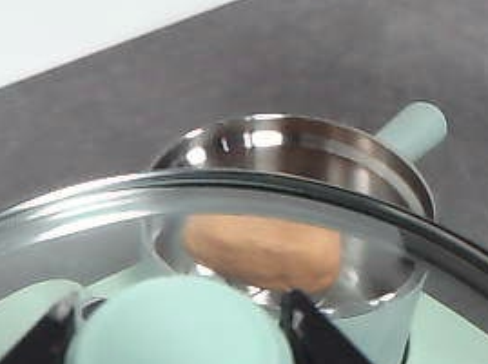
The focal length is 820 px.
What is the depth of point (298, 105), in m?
0.751
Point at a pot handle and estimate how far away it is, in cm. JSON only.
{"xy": [416, 127], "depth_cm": 51.9}
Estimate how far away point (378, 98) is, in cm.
75.6
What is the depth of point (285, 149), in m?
0.501
